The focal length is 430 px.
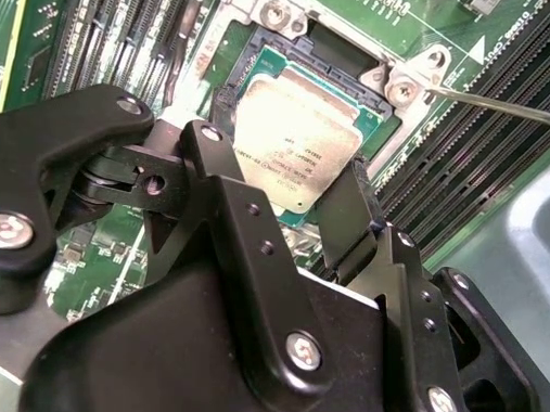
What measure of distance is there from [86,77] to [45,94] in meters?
0.015

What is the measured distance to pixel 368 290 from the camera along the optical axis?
4.42 inches

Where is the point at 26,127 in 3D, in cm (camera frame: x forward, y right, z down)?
(8.2, -4.8, -1.5)

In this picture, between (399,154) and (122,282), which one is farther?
(122,282)

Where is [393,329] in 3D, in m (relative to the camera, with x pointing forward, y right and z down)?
(0.091, 0.025, 0.026)

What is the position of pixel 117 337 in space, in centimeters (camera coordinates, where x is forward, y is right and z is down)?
(6.0, -2.2, 1.9)

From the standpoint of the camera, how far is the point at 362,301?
100mm

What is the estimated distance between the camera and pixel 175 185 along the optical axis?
11.4 cm

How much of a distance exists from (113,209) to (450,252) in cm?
13.9

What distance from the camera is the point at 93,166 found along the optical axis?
0.102m

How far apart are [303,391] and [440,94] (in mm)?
109

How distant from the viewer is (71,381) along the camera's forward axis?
0.052 meters

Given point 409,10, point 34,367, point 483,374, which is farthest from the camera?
point 409,10

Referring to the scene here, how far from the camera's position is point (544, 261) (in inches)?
5.89

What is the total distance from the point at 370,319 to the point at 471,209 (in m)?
0.095

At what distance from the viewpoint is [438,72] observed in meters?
0.138

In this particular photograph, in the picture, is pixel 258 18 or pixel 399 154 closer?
pixel 258 18

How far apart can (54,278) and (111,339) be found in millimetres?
153

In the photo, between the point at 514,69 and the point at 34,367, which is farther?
the point at 514,69

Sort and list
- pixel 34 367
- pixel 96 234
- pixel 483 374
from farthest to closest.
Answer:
pixel 96 234
pixel 483 374
pixel 34 367

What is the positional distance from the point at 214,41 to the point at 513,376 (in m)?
0.121

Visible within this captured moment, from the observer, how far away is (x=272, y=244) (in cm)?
8.5

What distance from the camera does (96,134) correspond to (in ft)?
0.302
